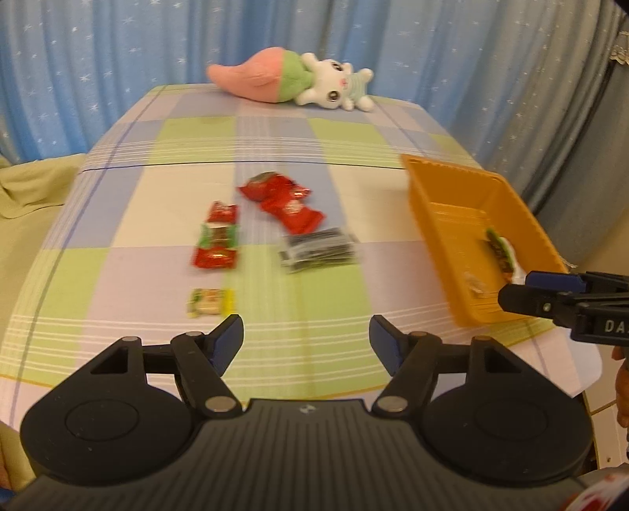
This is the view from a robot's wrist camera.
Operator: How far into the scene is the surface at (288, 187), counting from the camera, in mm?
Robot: 357mm
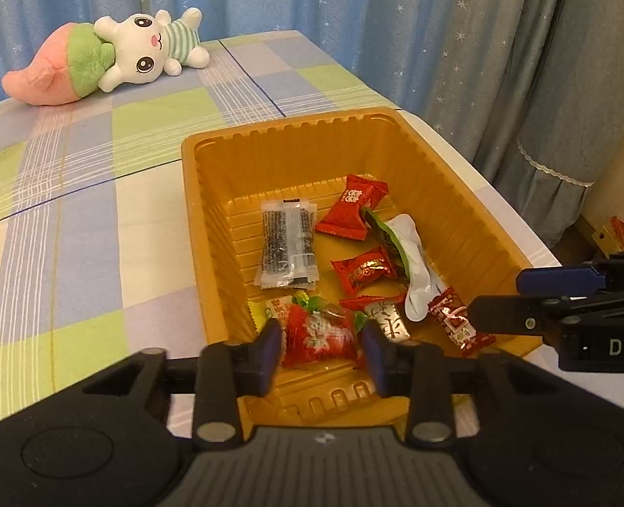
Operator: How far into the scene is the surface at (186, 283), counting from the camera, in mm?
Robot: 287mm
